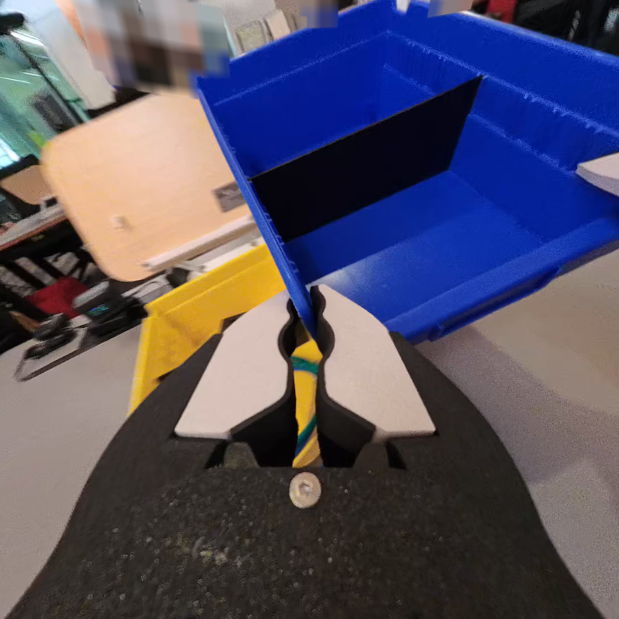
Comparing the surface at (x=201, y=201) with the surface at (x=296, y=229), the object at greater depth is the surface at (x=201, y=201).
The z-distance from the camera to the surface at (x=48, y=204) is 214 cm.
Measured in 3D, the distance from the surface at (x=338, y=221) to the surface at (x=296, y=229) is 4 cm.
